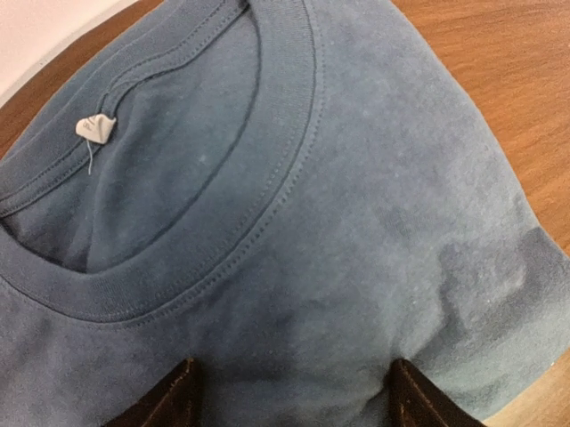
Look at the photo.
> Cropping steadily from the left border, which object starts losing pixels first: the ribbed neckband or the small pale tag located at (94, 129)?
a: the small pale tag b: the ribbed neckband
a
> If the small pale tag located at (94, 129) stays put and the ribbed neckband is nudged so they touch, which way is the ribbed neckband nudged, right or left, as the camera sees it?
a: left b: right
a
